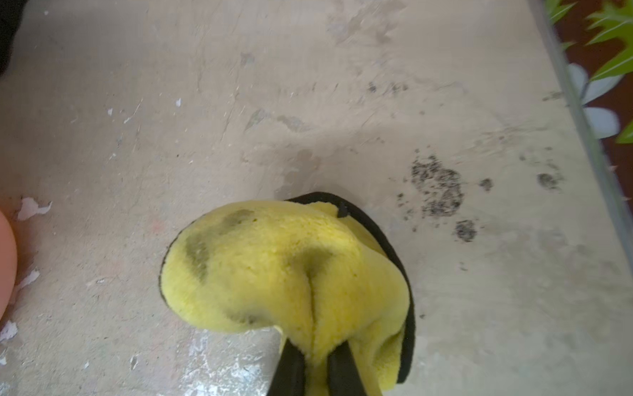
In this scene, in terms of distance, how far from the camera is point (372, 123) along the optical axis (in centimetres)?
24.9

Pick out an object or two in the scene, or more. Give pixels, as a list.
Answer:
- cloth [275,267]

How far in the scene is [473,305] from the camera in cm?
21.0

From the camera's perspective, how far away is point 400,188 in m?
0.233

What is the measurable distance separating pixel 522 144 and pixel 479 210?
3.35 inches

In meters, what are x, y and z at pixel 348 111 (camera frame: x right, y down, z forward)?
(0.034, -0.085, 0.252)

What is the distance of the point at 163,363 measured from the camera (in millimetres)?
195

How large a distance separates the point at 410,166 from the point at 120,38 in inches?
13.91

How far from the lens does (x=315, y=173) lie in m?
0.235

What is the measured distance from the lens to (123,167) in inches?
9.18

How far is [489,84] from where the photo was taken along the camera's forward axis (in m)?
0.262

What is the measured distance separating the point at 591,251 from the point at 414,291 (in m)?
0.167

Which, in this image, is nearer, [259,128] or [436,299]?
[436,299]

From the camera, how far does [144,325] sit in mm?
201

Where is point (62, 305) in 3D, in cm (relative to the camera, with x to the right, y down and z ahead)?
(-22.0, 8.6, 20.4)

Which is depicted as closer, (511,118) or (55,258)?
(55,258)

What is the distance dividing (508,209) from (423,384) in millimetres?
163
